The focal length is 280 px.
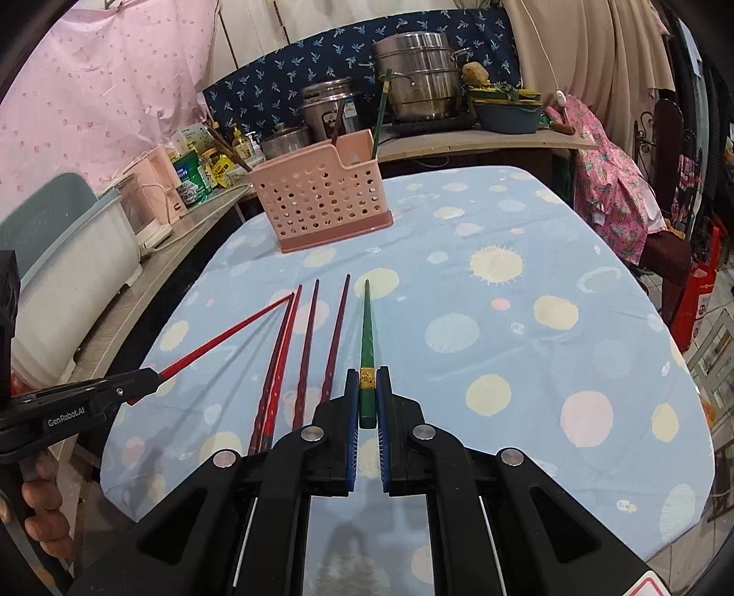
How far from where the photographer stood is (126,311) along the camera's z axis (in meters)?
0.338

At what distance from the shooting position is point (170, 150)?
0.825 meters

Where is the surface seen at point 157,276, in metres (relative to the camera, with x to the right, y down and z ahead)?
(-0.373, -0.056, 0.398)

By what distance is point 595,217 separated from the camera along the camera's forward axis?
2.235 ft

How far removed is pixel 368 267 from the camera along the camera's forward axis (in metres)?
0.348

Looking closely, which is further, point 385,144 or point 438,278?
point 385,144

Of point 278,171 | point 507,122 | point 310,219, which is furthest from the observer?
point 507,122

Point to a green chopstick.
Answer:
(367, 334)

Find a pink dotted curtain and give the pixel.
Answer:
(91,92)

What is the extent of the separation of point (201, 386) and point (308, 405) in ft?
0.482

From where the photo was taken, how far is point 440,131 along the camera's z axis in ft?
2.532

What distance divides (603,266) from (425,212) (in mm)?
274

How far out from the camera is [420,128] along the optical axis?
0.762m

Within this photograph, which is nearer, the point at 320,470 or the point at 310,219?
the point at 320,470

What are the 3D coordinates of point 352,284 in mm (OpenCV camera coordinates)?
(-19, -28, 330)

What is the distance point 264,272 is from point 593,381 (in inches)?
16.87

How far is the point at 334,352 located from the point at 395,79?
0.863 meters

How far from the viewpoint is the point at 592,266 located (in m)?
0.246

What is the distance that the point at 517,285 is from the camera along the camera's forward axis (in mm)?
260
